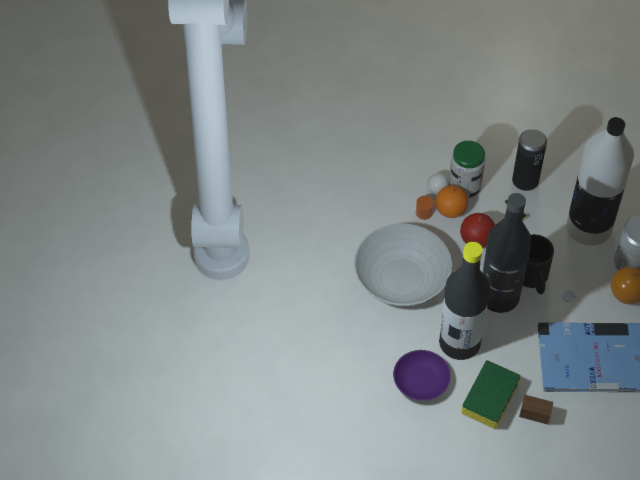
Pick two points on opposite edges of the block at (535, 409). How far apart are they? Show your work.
Real span ≈ 4.9 cm
Edges: (522, 406), (550, 413)
Apparent span = √((550 − 522)² + (413 − 406)²) = 29 px
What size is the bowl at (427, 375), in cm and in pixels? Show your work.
Real span ≈ 10.1 cm
Edges: (393, 375), (450, 375)
Apparent span = 450 − 393 = 57 px
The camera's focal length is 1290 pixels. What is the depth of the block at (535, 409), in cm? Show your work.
Depth = focal length × real span ÷ apparent span = 1290 × 4.9 ÷ 29 = 218.0 cm
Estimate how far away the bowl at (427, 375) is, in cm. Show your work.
Depth = focal length × real span ÷ apparent span = 1290 × 10.1 ÷ 57 = 228.6 cm
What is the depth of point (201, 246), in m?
2.38
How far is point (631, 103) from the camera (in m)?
2.67
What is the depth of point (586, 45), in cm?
276.2
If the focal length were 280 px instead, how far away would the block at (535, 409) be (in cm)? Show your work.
Depth = focal length × real span ÷ apparent span = 280 × 4.9 ÷ 29 = 47.3 cm
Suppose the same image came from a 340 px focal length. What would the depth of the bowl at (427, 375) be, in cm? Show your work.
Depth = focal length × real span ÷ apparent span = 340 × 10.1 ÷ 57 = 60.2 cm
